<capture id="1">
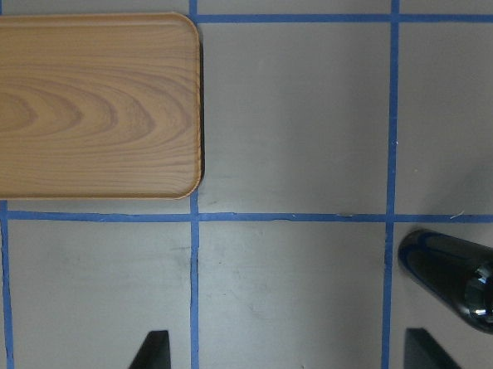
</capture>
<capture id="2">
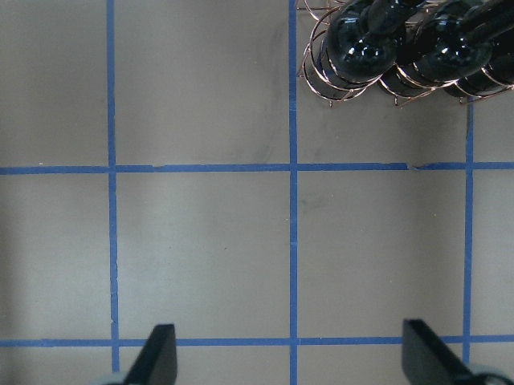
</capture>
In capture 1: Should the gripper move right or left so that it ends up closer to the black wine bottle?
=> Right
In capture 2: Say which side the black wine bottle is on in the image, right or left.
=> Right
